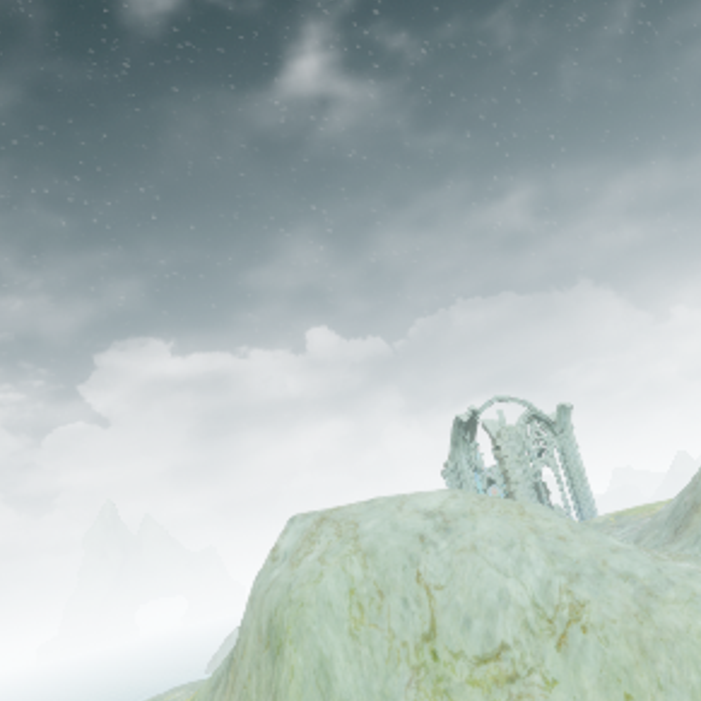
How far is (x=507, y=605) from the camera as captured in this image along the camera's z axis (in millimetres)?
20659

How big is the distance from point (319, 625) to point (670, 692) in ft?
32.0

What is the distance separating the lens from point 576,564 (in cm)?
2098

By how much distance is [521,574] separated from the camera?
834 inches

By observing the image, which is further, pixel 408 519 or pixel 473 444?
pixel 473 444

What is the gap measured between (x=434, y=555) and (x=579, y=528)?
4.43 metres

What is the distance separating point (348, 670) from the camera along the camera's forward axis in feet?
69.2

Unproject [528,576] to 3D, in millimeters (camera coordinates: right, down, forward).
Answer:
(5093, 6603, 21056)

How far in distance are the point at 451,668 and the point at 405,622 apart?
76.2 inches

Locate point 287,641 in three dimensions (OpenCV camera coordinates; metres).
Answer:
(-1.81, 8.86, 22.22)

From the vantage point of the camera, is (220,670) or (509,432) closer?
(220,670)

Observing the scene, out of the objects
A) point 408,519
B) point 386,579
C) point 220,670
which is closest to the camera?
point 386,579

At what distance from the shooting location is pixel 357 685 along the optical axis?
20819 millimetres

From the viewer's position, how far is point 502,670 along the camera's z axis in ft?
64.6

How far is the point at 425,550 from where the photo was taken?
2282cm

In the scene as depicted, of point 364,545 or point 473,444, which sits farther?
point 473,444

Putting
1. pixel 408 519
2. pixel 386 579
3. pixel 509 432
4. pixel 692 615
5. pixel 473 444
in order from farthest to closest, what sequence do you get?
pixel 473 444, pixel 509 432, pixel 408 519, pixel 386 579, pixel 692 615

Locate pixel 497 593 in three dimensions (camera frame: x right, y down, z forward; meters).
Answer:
(4.19, 7.05, 20.98)

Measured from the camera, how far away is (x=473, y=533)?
22.9 metres

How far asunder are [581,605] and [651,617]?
1802 millimetres

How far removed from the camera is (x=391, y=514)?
24.9m

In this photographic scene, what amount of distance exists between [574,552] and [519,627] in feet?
9.20

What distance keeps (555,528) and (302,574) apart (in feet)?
26.3
